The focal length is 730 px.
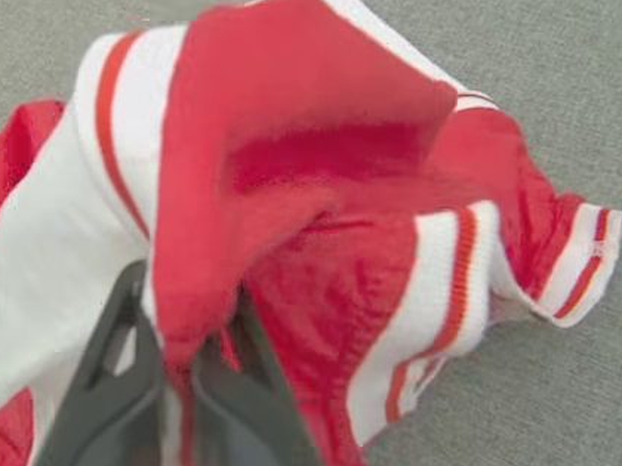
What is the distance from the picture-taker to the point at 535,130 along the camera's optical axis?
310 millimetres

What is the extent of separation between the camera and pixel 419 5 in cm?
34.9

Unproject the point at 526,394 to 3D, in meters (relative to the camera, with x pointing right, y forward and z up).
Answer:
(0.069, 0.264, -0.054)

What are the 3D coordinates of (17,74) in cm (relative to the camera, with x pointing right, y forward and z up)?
(-14.9, 35.6, 8.1)

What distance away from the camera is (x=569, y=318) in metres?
0.268

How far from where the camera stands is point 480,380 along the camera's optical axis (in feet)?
0.875

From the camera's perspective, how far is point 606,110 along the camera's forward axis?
31.3cm

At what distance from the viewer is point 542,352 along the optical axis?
0.269 metres

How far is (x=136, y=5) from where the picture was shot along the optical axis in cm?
36.7

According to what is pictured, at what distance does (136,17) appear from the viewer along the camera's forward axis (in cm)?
36.2

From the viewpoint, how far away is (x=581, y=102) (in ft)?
1.034
